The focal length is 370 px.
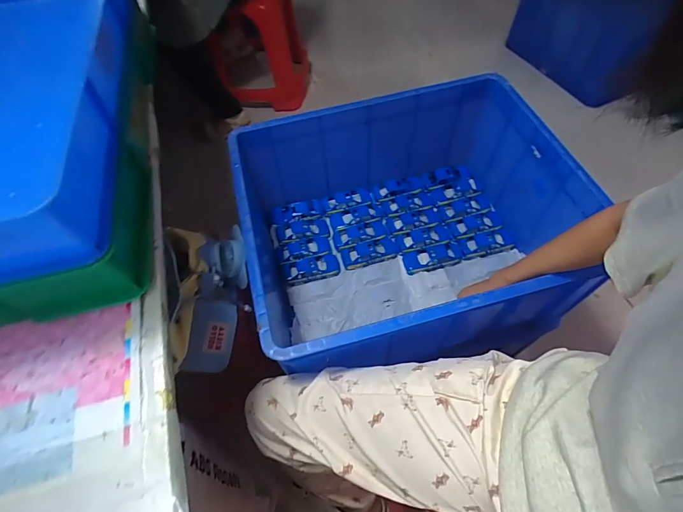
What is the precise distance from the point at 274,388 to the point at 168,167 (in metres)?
1.19

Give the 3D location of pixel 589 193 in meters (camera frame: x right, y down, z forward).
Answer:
(0.435, -0.109, 0.649)

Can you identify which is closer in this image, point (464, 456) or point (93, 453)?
point (93, 453)

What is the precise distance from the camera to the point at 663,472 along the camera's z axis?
23.4cm

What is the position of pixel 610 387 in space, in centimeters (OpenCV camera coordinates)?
(22.1, 10.8, 30.4)

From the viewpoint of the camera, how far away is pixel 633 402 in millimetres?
267

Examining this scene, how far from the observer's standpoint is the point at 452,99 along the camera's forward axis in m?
0.82

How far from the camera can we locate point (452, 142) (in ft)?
3.00

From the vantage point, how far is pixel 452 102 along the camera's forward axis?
0.83m

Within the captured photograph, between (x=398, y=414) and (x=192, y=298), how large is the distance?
13.56 inches

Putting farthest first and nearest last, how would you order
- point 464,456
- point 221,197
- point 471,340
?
point 221,197 > point 471,340 > point 464,456

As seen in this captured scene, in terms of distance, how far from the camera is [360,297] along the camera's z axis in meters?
0.81

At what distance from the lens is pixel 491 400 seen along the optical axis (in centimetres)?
44.7

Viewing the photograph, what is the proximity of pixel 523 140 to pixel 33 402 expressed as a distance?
87.9 cm

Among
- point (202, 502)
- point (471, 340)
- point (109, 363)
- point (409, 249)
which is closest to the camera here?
point (109, 363)

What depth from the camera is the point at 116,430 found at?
30.9cm

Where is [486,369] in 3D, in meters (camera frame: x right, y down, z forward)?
(0.191, 0.149, 0.489)

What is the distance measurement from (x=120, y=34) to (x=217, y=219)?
124.5 cm

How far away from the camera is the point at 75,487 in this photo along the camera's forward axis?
28.9 cm

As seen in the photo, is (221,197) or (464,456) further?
(221,197)

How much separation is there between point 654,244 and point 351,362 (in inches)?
18.29

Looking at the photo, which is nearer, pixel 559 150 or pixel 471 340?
pixel 559 150

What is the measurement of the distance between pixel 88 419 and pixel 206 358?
0.847 ft
